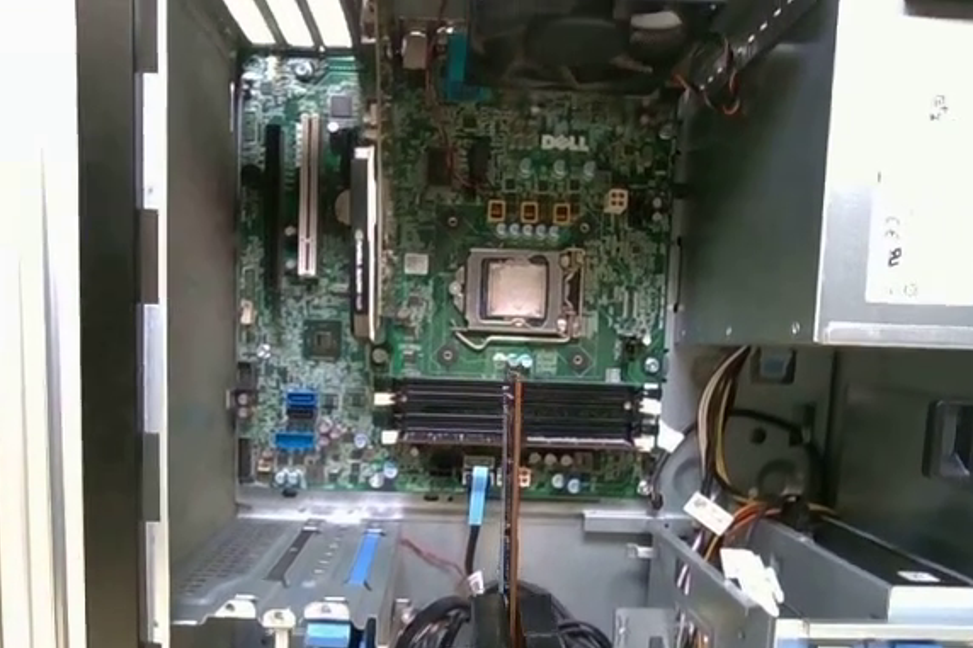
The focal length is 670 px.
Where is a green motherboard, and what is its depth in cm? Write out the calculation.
Pixel: (526, 203)
Edges: (239, 272), (665, 289)
Apparent size = √((665 − 239)² + (289 − 272)²) = 426 px
True size ≈ 24.3 cm
Depth = focal length × true size ÷ apparent size = 670 × 24.3 ÷ 426 = 38.2 cm
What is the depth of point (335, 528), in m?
0.381
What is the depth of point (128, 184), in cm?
22.4
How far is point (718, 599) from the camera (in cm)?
30.1
